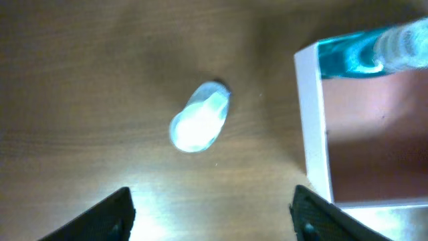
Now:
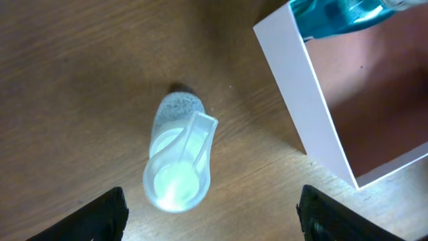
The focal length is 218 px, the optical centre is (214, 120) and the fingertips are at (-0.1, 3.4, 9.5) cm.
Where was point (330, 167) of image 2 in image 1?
[321, 193]
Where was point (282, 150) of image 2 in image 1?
[286, 163]
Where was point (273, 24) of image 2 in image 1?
[304, 57]
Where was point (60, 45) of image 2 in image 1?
[149, 27]
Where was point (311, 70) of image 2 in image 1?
[318, 105]
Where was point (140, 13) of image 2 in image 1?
[211, 19]
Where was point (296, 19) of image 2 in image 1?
[319, 58]
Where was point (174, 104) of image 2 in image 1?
[209, 89]
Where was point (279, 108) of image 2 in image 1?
[295, 127]
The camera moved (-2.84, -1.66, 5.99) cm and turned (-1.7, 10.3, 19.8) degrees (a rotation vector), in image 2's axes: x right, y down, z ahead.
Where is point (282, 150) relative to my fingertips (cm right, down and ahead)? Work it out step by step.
Match in image 1: (286, 163)
Lens distortion: small
With the camera's turn undone = (286, 163) rotated by (1.7, -10.3, -19.8) degrees = (254, 136)
Disparity in x = 254 − 282 = -28 px
Pixels from centre = 254 − 214 = 40 px
Depth = (focal length × move right − pixels from centre × move ahead) / disparity = (218 × (-2.84) − 40 × 5.99) / (-28) = (-619.12 − 239.6) / (-28) = -858.72 / (-28) = 30.7 cm
Right of the camera = (x − centre x) × depth / focal length = (282 − 214) × 30.7 / 218 = 9.6 cm
Down from the camera = (y − centre y) × depth / focal length = (150 − 120) × 30.7 / 218 = 4.2 cm
Offset = (right, down, depth) − fingertips = (9.6, 4.2, 30.7) − (-0.1, 3.4, 9.5) = (9.7, 0.8, 21.2) cm
Would closing now pinch that exact spot? no
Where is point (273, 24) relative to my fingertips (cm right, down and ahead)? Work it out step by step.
Match in image 1: (304, 57)
Lens distortion: small
With the camera's turn undone = (304, 57) rotated by (1.7, -10.3, -19.8) degrees = (236, 34)
Disparity in x = 236 − 273 = -37 px
Pixels from centre = 236 − 214 = 22 px
Depth = (focal length × move right − pixels from centre × move ahead) / disparity = (218 × (-2.84) − 22 × 5.99) / (-37) = (-619.12 − 131.78) / (-37) = -750.9 / (-37) = 20.3 cm
Right of the camera ≈ 5.5 cm
Down from the camera ≈ -9.1 cm
Offset = (right, down, depth) − fingertips = (5.5, -9.1, 20.3) − (-0.1, 3.4, 9.5) = (5.6, -12.5, 10.8) cm
Would closing now pinch that exact spot? no
